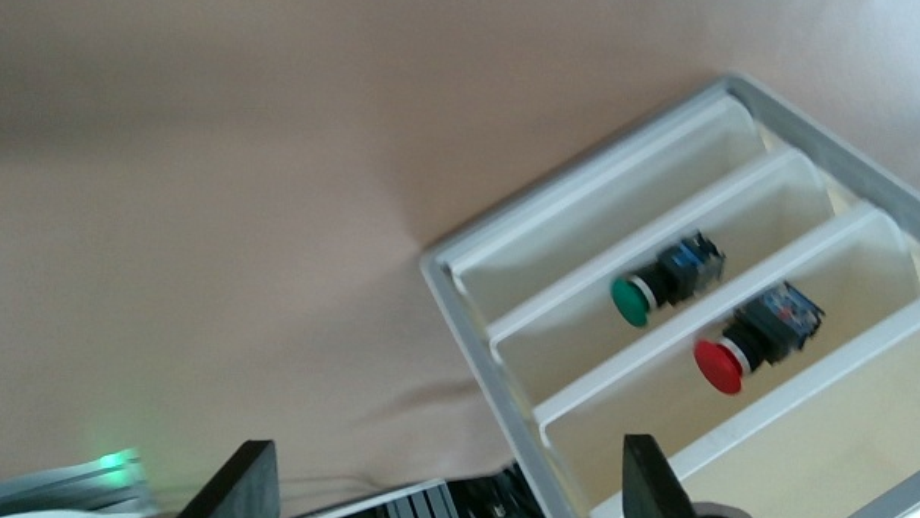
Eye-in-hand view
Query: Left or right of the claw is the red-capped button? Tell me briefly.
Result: Should be right.
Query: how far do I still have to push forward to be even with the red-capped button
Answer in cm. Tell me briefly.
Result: It's 20.0 cm.
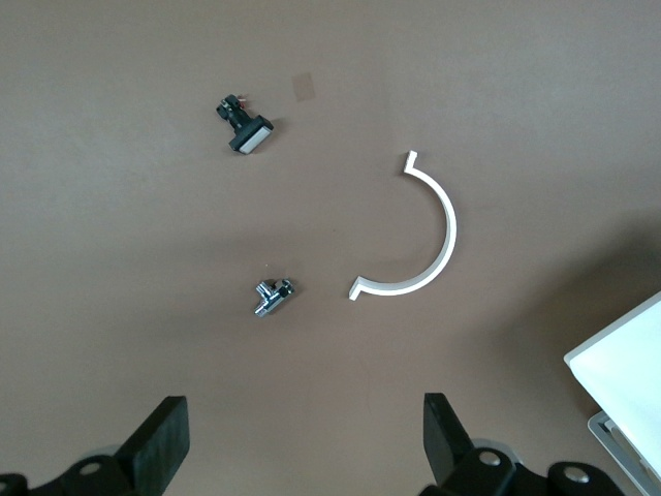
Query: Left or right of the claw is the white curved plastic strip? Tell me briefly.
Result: Should be right.
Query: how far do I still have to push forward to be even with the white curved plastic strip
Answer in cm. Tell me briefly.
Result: It's 33.7 cm.
